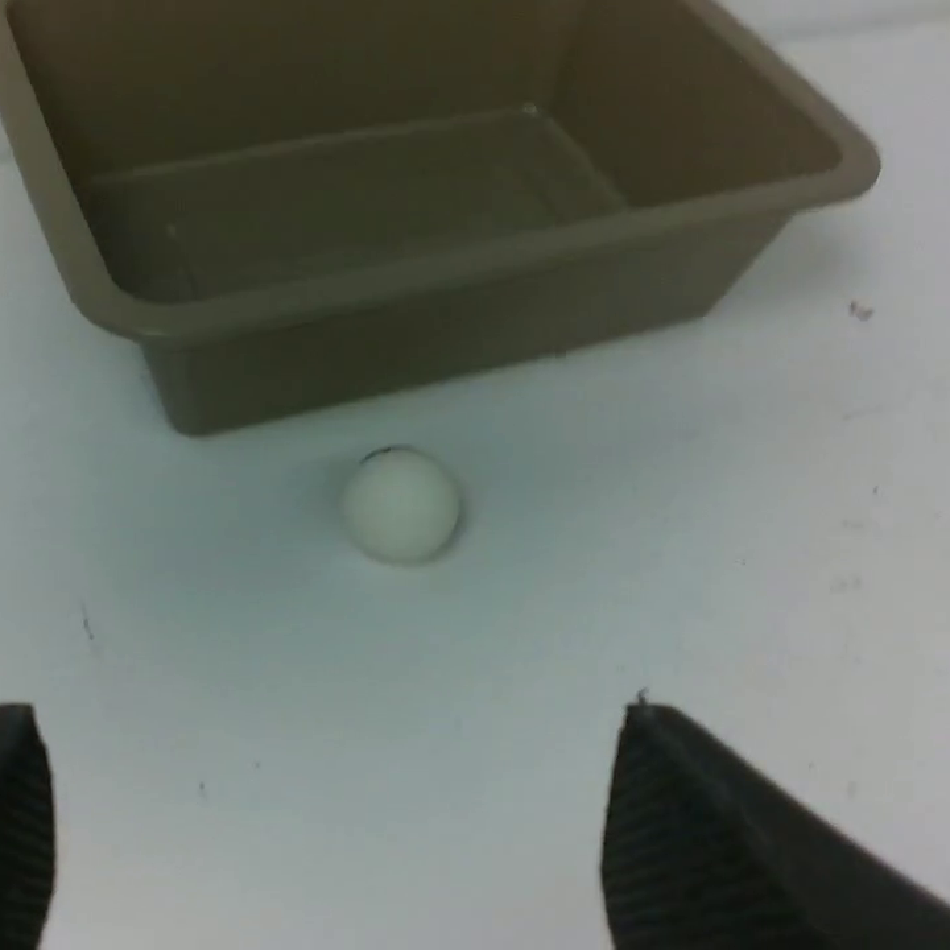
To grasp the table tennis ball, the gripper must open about 4.0 centimetres.
